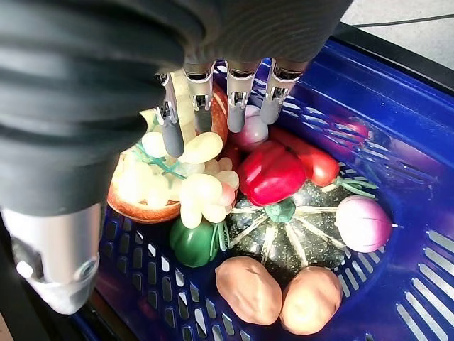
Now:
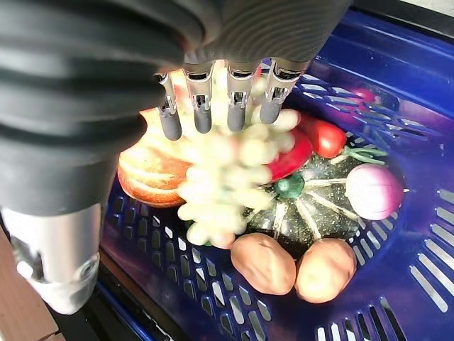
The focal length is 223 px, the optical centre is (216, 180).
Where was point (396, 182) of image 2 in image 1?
[385, 217]
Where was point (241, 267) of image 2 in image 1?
[226, 293]
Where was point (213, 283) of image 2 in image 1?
[196, 310]
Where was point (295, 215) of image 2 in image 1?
[284, 241]
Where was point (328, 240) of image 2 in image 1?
[315, 269]
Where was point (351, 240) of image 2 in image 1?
[336, 269]
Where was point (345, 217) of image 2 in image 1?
[333, 246]
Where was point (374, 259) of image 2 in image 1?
[359, 292]
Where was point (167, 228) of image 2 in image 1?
[150, 245]
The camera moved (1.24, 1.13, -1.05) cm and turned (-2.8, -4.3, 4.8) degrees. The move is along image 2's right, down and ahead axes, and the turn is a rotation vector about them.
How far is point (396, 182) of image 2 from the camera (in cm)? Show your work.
Same point in image 1: (385, 217)
Lens distortion: small
With the camera's turn undone = (385, 217) rotated by (2.8, 4.3, -4.8) degrees = (414, 192)
Parallax in x = 414 - 396 = 18 px
Pixels from centre = 414 - 216 = 198 px
Depth = (focal length * move right - pixels from centre * move ahead) / parallax = (223 * 1.24 - 198 * (-1.05)) / 18 = (276.52 - (-207.9)) / 18 = 484.42 / 18 = 26.9 cm
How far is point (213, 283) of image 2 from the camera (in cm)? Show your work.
Same point in image 1: (196, 310)
Lens distortion: small
With the camera's turn undone = (196, 310) rotated by (2.8, 4.3, -4.8) degrees = (223, 296)
Parallax in y = 296 - 283 = 13 px
Pixels from centre = 296 - 180 = 116 px
Depth = (focal length * move down - pixels from centre * move ahead) / parallax = (223 * 1.13 - 116 * (-1.05)) / 13 = (251.99 - (-121.8)) / 13 = 373.79 / 13 = 28.8 cm
